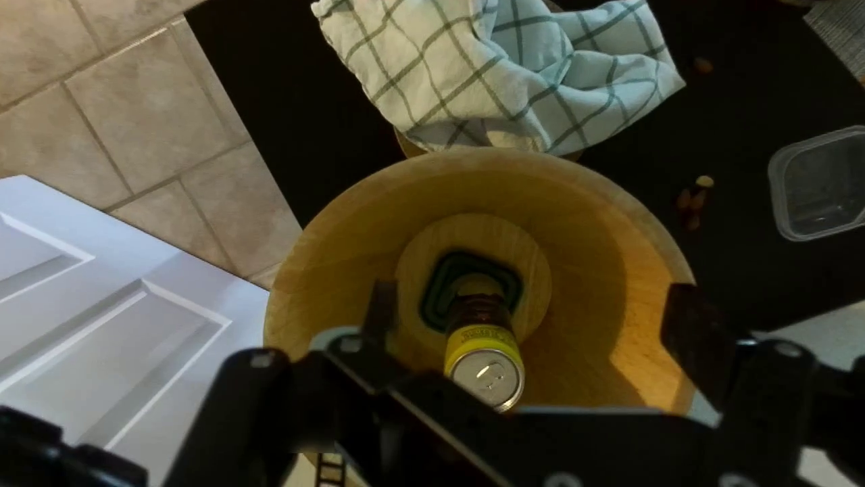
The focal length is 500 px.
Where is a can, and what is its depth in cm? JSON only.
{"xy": [484, 367], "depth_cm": 34.4}
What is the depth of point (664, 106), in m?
0.434
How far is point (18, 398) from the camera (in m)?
0.713
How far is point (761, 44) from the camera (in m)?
0.415
